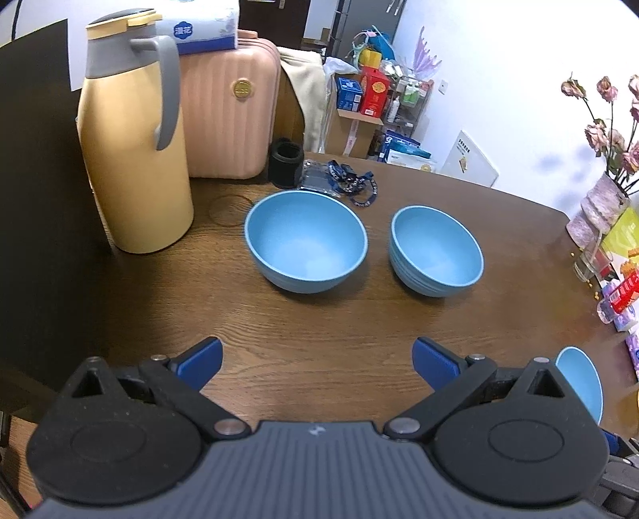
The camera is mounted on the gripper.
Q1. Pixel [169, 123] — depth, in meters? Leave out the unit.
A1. 0.241

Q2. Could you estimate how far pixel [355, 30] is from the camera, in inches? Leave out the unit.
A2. 84.1

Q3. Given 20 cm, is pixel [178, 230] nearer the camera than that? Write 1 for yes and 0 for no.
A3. 0

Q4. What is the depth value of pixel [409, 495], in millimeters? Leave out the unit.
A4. 39

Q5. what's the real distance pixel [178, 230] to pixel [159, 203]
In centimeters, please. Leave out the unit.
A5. 6.3

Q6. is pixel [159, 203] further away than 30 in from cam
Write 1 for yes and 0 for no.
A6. 0

